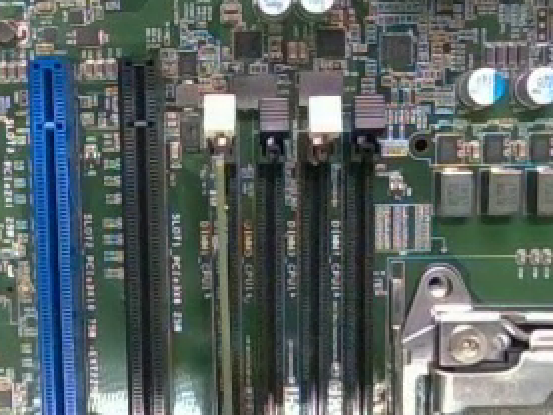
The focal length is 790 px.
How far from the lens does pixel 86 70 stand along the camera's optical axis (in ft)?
0.592

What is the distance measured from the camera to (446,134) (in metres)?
0.184

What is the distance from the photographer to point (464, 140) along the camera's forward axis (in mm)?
184

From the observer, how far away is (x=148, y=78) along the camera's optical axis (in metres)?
0.179

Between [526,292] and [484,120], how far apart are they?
4.1 cm

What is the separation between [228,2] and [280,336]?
0.078 m

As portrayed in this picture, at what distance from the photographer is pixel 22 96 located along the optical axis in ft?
0.591

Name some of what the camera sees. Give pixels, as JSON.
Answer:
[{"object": "ram", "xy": [226, 306]}]

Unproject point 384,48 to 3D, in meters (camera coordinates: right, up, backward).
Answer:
(0.024, 0.036, -0.182)

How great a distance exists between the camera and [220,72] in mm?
181

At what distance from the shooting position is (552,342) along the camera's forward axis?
0.184 m

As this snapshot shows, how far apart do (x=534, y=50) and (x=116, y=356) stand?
4.68 inches

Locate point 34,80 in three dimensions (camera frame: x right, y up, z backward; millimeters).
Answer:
(-54, 29, -174)

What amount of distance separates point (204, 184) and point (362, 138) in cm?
3.8

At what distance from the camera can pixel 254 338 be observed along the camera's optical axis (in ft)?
0.608
